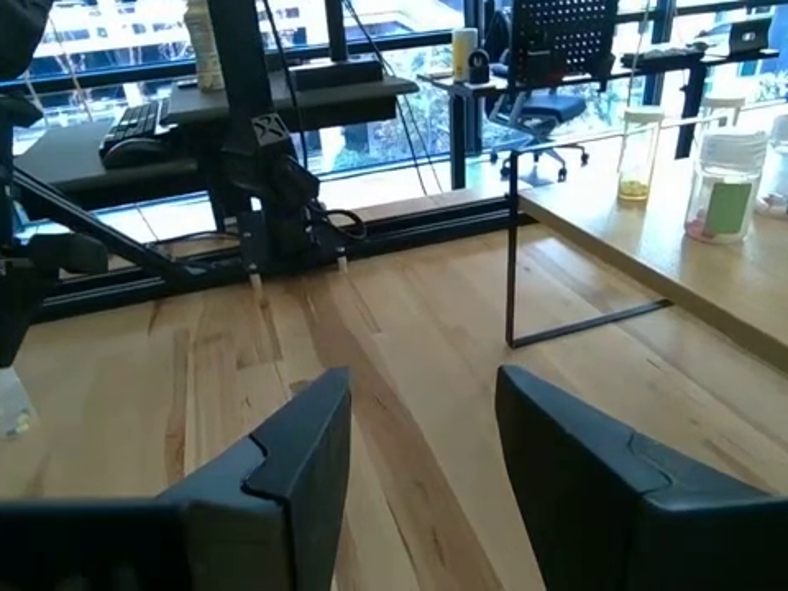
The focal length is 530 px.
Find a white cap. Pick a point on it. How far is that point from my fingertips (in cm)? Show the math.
Where the fingertips would meet: pixel (432, 385), depth ≈ 10.9 cm
White cap: pixel (734, 148), depth ≈ 29.1 cm
Ahead = object depth - fingertip depth = 29.1 - 10.9 = 18.2 cm
Right of the fingertips ≈ 18.4 cm
Down from the fingertips ≈ -9.9 cm
Total distance = √(ahead² + right² + down²) = √(18.2² + 18.4² + (-9.9)²) = 27.7 cm
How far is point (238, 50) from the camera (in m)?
0.558
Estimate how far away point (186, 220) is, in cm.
86.5
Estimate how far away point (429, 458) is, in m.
0.378
